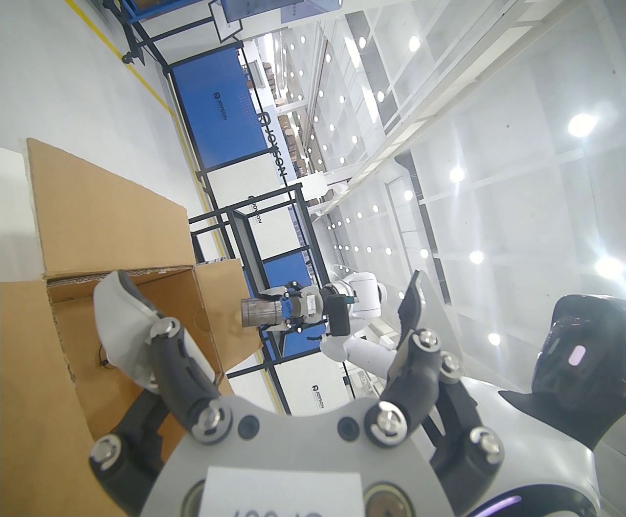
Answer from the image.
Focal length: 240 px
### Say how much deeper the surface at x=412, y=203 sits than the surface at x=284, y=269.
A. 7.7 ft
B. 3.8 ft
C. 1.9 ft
A.

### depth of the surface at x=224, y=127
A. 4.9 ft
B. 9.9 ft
B.

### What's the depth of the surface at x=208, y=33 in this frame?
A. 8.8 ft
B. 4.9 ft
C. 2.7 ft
A.

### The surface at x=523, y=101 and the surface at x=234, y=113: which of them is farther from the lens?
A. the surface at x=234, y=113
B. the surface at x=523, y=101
B.

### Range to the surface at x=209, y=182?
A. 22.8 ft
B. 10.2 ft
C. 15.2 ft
B.

